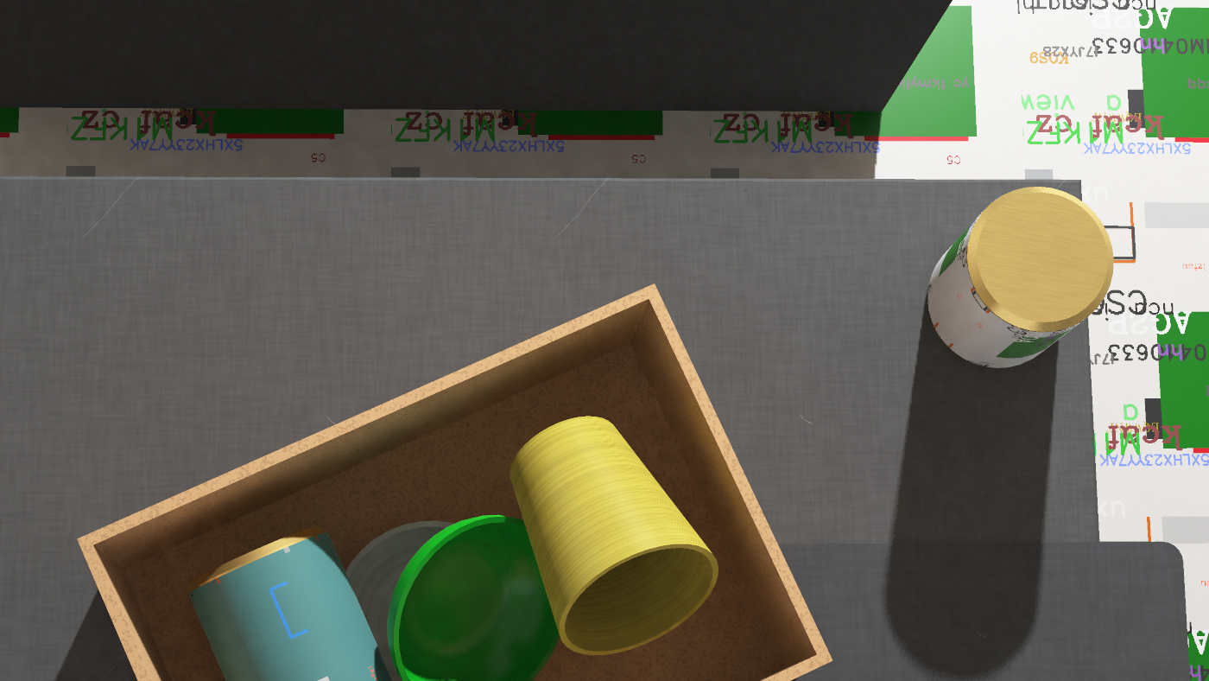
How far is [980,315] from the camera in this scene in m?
1.255

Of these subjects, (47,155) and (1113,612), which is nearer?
(1113,612)

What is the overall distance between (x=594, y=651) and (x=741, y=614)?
129 millimetres

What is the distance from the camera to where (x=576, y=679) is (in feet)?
4.237

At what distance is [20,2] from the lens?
1.726m

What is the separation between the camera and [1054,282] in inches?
48.73

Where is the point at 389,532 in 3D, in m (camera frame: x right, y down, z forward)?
(-0.109, 0.098, 1.273)

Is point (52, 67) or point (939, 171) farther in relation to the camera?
point (939, 171)

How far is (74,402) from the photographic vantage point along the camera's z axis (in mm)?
1304

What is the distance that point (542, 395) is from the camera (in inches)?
51.89

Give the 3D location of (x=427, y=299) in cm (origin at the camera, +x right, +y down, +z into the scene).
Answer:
(-9.4, -2.2, 132.7)

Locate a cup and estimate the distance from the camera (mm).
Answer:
(601,529), 1162 mm

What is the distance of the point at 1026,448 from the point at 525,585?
28.2cm

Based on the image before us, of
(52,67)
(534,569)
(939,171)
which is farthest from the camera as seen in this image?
(939,171)

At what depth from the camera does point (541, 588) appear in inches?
49.67

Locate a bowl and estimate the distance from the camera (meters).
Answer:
[472,607], 1.256 meters

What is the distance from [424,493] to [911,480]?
0.846 ft

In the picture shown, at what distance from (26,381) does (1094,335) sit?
0.986m

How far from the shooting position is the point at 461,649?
1258 mm
